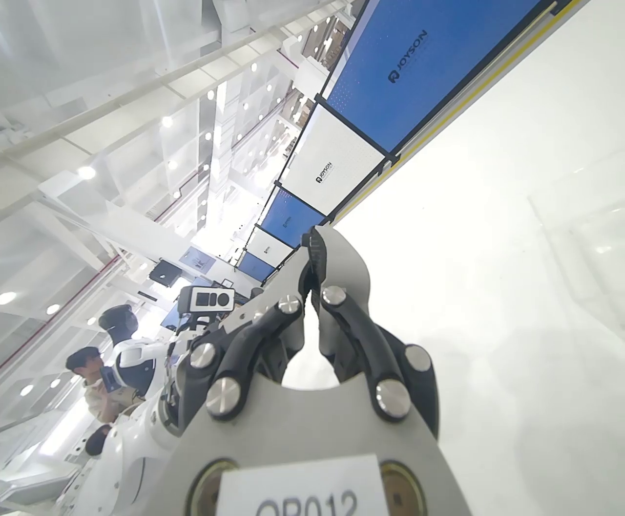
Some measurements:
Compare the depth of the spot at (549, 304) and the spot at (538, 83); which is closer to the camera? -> It's the spot at (549, 304).
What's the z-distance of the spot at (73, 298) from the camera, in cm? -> About 367.4 cm from the camera.
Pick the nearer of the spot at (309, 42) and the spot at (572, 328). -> The spot at (572, 328).
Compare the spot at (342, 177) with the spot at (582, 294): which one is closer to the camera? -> The spot at (582, 294) is the nearer one.
